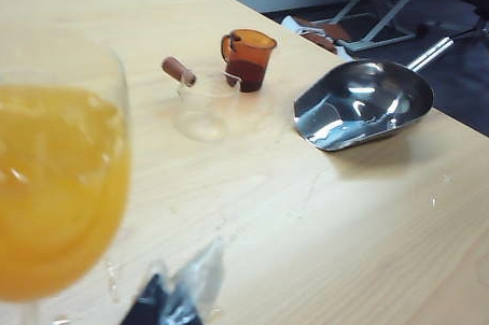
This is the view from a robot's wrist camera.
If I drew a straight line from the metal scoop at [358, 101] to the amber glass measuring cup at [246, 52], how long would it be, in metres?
roughly 0.147 meters

